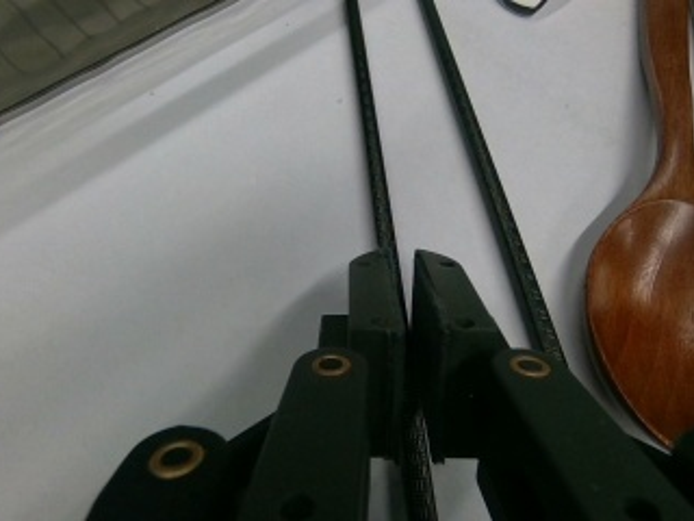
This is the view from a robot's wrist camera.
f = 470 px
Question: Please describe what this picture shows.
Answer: A black robotic gripper is positioned over a white surface on which there are two thin dark sticks, part of a brown wooden spoon and other partly visible items.

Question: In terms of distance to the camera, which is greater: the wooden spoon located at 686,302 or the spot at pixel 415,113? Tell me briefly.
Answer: The spot at pixel 415,113, by depth.

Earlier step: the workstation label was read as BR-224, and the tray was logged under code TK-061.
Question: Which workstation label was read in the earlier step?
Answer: The workstation label was read as BR-224.

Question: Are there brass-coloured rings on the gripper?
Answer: Yes, brass-coloured rings are visible on the gripper.

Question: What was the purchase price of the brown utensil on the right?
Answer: The photo cannot show that.

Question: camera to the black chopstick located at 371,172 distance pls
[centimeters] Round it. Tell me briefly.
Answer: Roughly 13 cm from the viewpoint.

